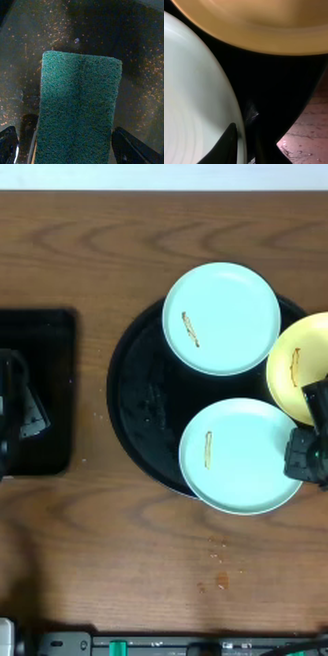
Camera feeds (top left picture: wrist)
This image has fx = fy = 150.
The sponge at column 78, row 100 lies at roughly ten centimetres from the camera.
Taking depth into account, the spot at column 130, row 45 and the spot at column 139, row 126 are seven centimetres apart.
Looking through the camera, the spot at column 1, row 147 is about seven centimetres away.
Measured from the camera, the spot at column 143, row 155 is seven centimetres away.
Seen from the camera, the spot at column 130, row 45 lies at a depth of fourteen centimetres.
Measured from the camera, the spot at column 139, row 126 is thirteen centimetres away.
